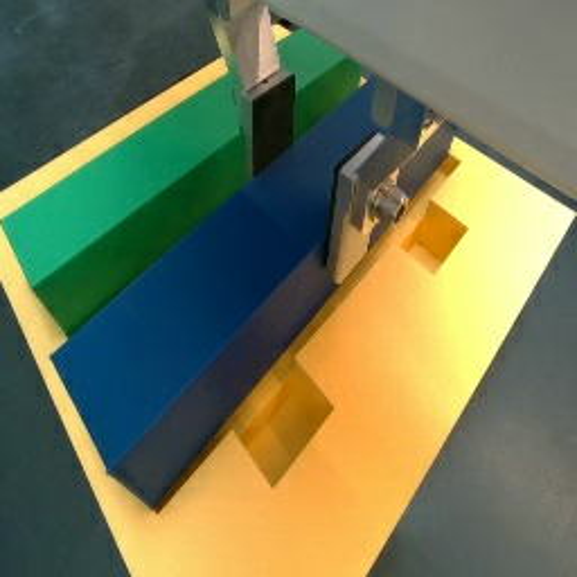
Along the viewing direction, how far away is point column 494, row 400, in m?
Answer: Around 0.192 metres.
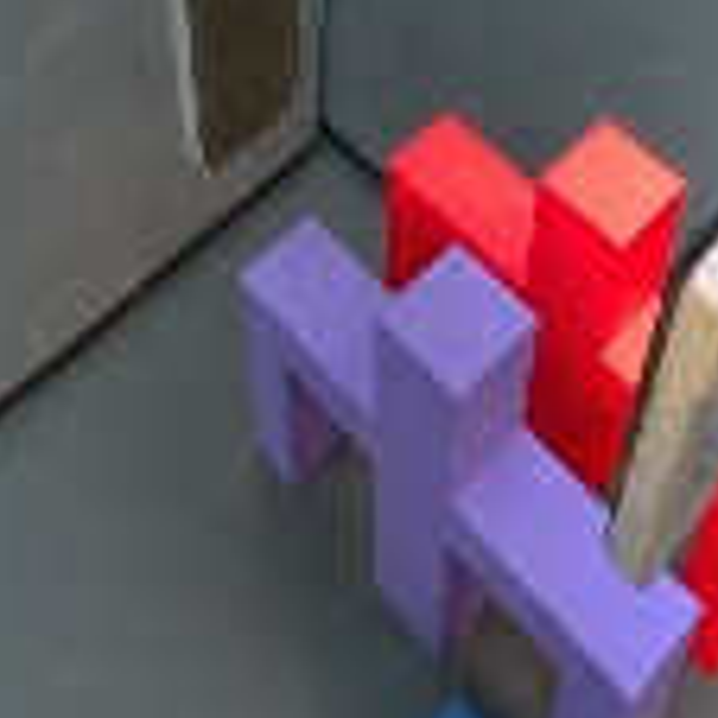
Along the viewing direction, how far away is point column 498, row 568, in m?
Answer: Around 0.265 metres.
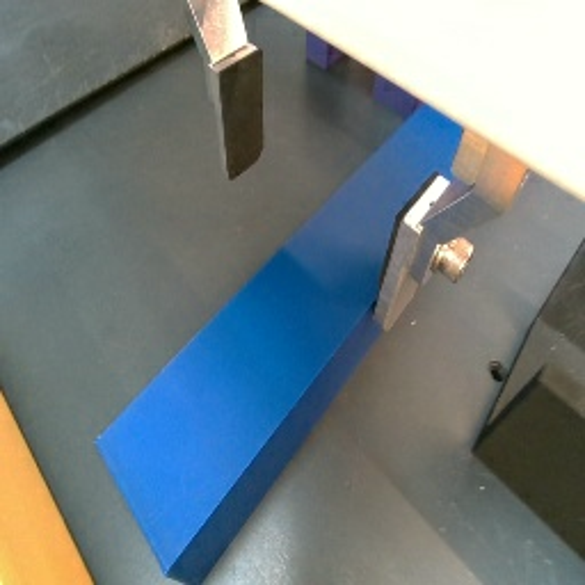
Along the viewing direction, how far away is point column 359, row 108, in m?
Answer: Around 0.242 metres.
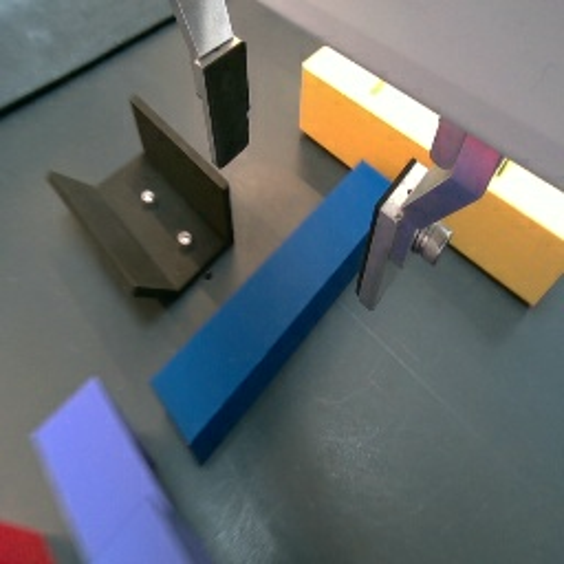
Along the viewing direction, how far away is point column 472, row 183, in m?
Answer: Around 0.090 metres.
